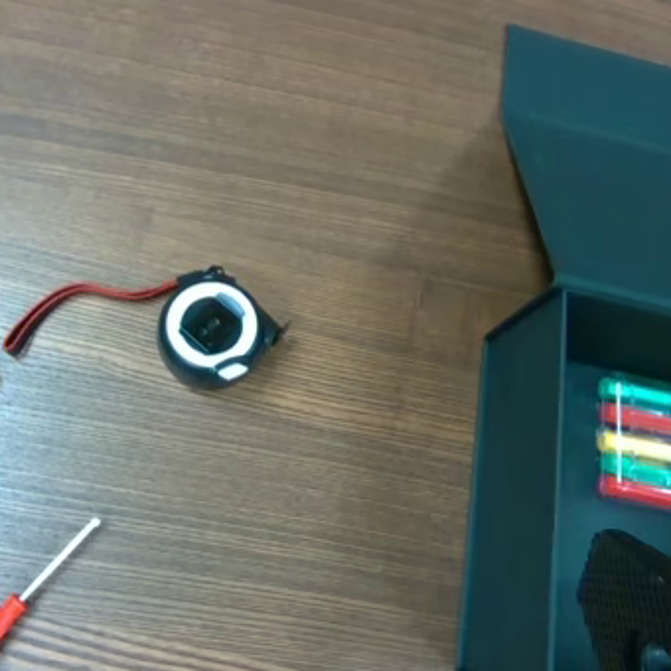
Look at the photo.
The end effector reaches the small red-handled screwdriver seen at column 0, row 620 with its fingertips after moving 5.1 inches to the left, 6.7 inches down and 5.1 inches forward.
